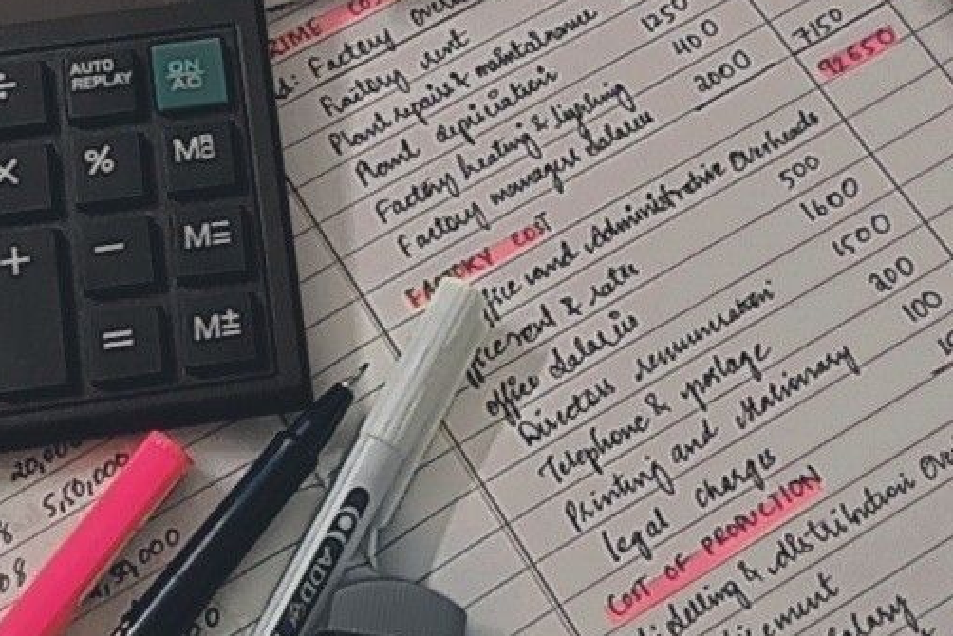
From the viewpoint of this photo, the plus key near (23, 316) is 0.490 metres away.
